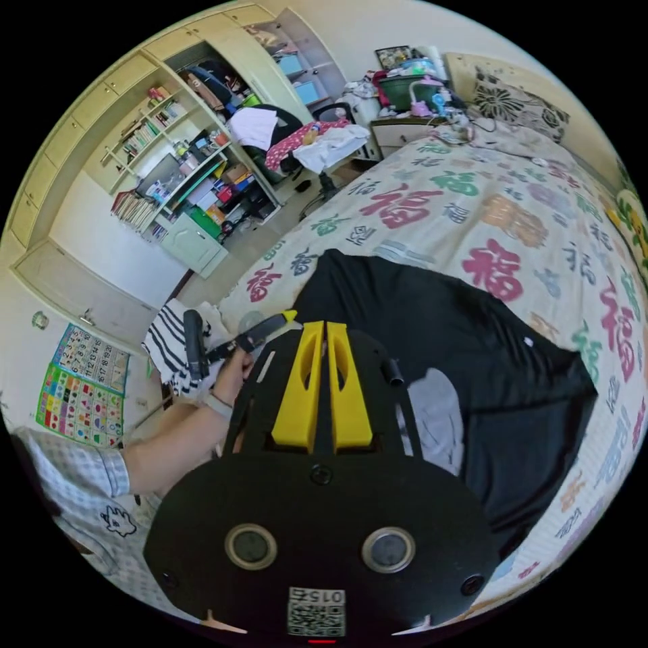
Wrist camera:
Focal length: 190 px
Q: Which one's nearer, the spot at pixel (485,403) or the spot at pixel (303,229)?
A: spot at pixel (485,403)
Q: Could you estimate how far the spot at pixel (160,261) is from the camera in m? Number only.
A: 1.69
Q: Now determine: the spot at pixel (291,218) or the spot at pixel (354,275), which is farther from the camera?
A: spot at pixel (291,218)
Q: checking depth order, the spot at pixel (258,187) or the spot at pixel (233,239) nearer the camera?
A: spot at pixel (258,187)
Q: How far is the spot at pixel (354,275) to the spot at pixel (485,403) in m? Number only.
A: 0.32
